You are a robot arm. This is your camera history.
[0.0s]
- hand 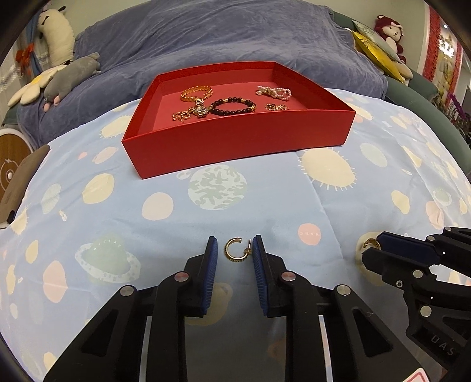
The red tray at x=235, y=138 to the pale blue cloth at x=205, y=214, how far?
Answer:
7.2 cm
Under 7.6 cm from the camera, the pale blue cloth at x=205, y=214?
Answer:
nope
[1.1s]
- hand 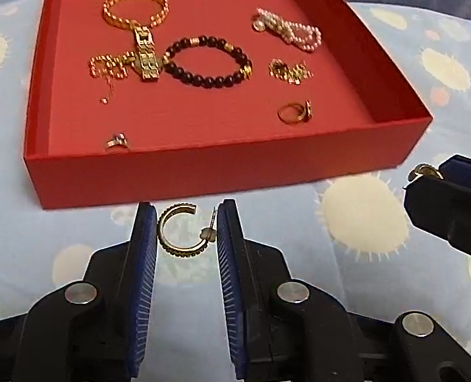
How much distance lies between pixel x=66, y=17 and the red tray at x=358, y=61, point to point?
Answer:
24.9 cm
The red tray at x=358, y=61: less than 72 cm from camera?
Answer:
yep
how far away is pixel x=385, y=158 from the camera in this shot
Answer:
26.1 cm
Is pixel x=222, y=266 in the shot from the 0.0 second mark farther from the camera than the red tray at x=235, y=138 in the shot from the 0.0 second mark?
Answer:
nope
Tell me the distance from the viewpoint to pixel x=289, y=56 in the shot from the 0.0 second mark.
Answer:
62.4 cm
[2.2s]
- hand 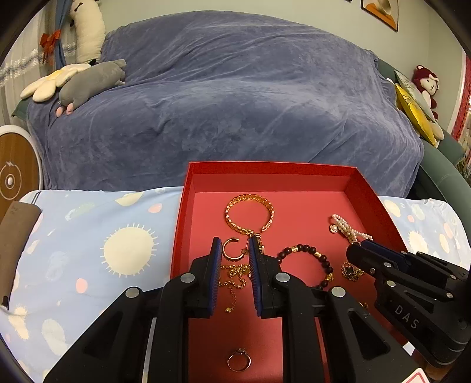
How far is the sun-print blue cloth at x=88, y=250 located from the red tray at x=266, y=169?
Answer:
24.5 cm
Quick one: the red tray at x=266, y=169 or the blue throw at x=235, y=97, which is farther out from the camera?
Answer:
the blue throw
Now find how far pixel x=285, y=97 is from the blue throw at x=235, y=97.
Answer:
19.5 cm
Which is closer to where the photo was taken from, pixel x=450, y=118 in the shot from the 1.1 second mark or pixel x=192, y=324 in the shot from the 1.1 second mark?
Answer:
pixel x=192, y=324 in the shot from the 1.1 second mark
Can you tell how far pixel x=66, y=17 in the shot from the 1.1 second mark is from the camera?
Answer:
30.6 cm
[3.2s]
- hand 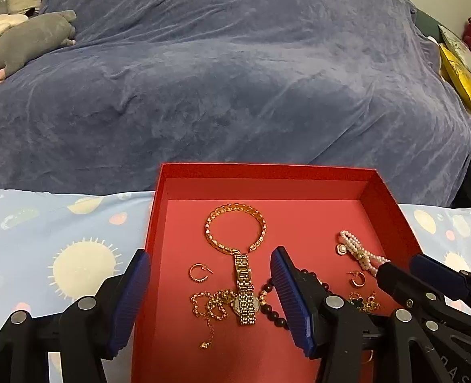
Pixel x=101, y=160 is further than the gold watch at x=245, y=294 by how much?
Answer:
46.4 cm
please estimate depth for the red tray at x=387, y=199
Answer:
23.4 cm
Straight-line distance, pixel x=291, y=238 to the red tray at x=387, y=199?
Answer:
11.6 cm
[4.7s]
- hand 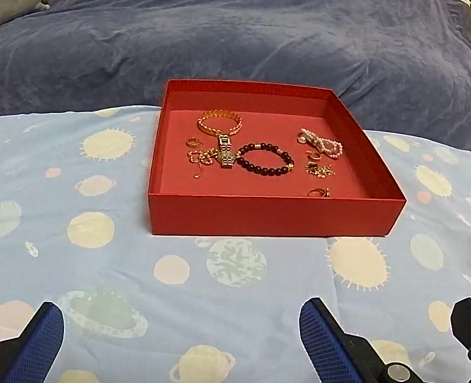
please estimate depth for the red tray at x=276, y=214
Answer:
28.5 cm
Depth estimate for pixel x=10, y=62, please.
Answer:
73.8 cm
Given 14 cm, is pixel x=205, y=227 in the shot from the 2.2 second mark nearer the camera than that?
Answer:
nope
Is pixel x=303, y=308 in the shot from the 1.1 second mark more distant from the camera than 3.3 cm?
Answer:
yep
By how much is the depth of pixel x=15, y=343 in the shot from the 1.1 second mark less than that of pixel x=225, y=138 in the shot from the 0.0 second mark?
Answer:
8.3 cm
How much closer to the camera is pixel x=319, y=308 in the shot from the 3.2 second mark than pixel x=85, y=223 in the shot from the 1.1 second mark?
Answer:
13.4 cm
